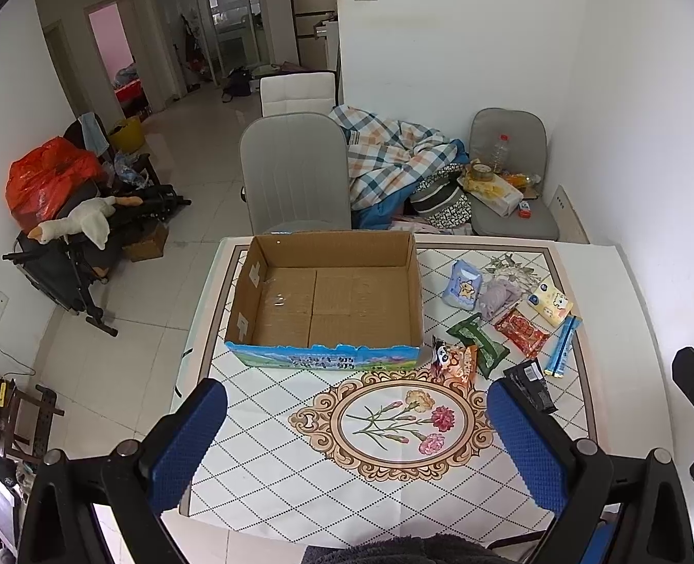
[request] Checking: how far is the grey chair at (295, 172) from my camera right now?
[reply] 103.1 centimeters
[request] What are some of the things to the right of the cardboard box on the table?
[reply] Several colourful packets and a greyish-purple cloth-like item
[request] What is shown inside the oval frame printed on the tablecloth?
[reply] The oval frame has pink, red and yellowish flowers with green stems in it.
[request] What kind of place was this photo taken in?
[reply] Inside a home, at a table
